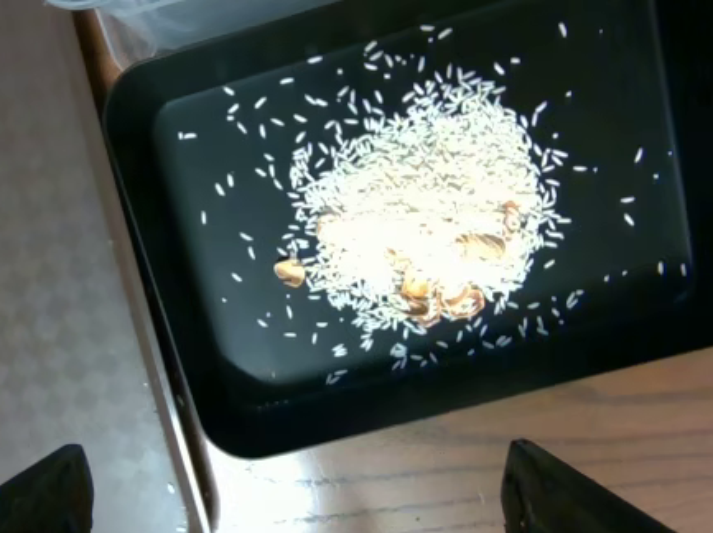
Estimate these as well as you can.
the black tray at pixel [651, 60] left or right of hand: right
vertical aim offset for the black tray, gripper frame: up: 68 mm
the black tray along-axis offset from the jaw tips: 210 mm
